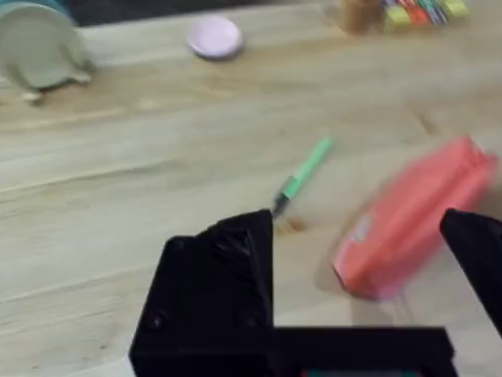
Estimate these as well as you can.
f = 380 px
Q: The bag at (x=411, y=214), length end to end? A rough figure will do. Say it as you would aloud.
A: Twenty-three centimetres.
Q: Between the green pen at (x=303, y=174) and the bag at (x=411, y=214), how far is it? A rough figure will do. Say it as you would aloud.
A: Fifteen centimetres.
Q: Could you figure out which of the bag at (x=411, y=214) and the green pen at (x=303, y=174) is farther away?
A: The green pen.
